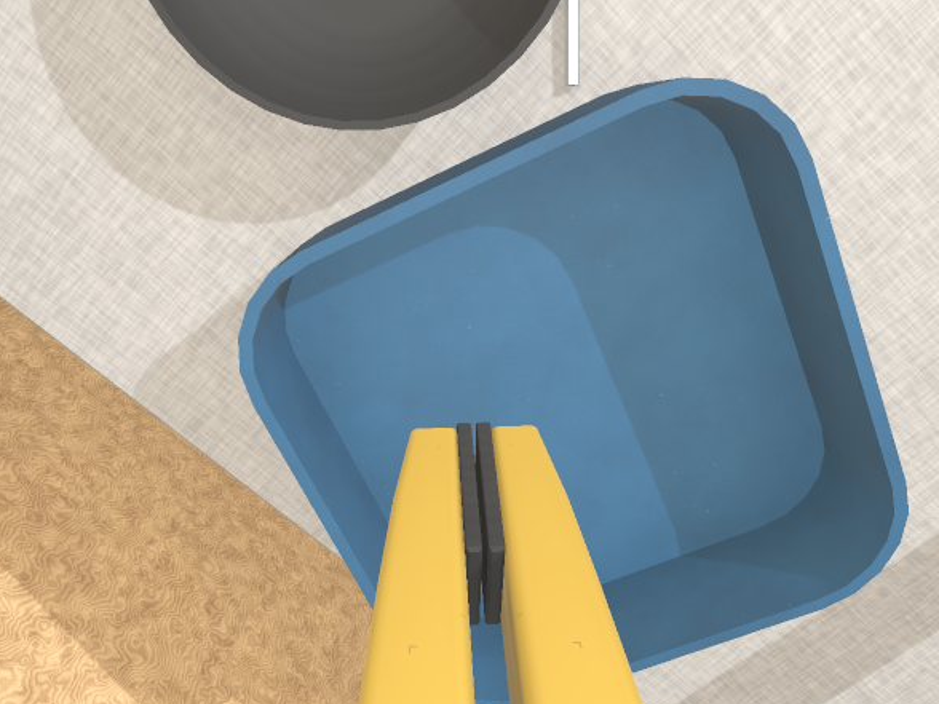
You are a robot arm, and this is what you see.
### What depth does the camera see the bin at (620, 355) at?
A. 3 inches
B. 6 inches
C. 12 inches
C

### From the fingertips, how far forward (along the gripper axis) is the spot at (799, 147)?
A. 10 inches
B. 5 inches
C. 3 inches
B

### Where's the bin relative to the claw, left or right?
A. left
B. right
B

